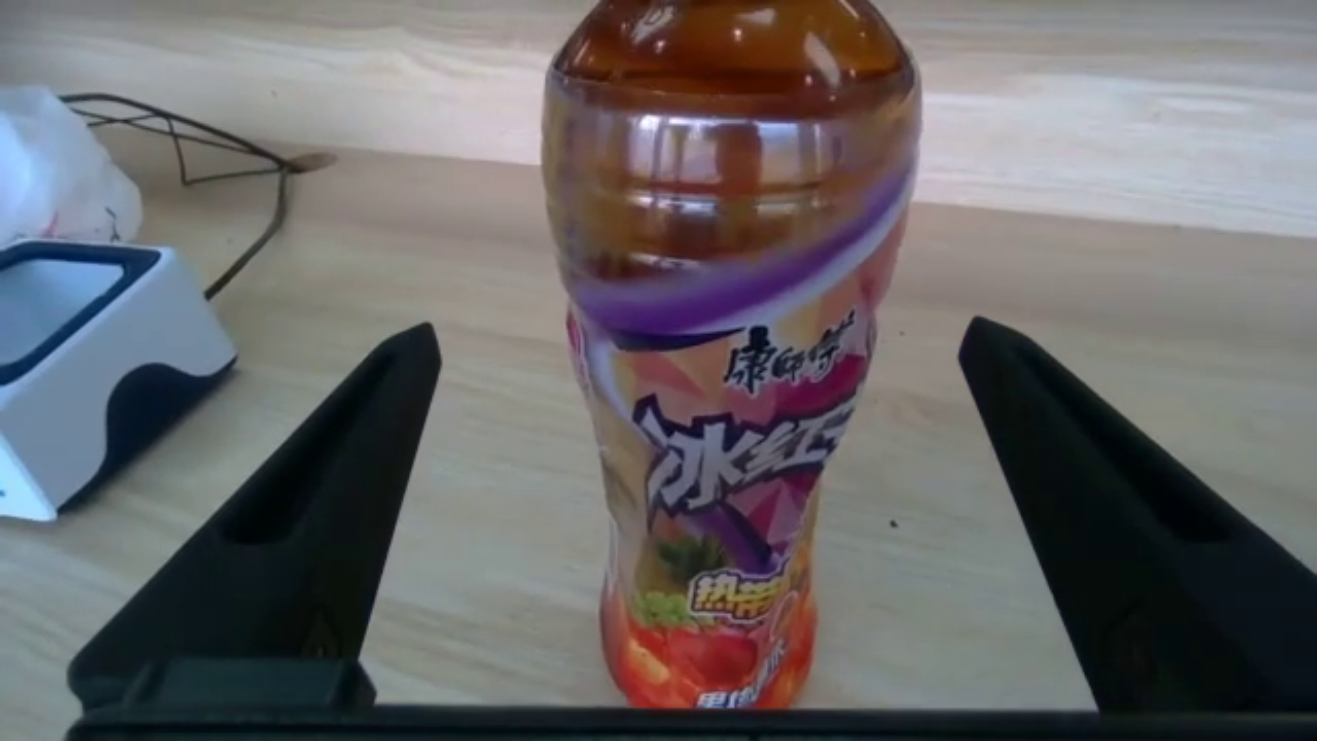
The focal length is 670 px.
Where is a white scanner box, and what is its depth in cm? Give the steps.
Pixel: (116, 348)
Endpoints: (118, 245), (118, 470)
Size in the image = 470 - 245 = 225 px
Actual size ≈ 10.2 cm
Depth = focal length · actual size / size in the image = 670 · 10.2 / 225 = 30.4 cm
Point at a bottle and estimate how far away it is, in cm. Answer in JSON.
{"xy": [752, 379], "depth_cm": 10.4}
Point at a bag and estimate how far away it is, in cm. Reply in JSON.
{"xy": [70, 198], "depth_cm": 40.5}
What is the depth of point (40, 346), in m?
0.255
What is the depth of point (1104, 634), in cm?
8.2
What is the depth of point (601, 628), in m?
0.196
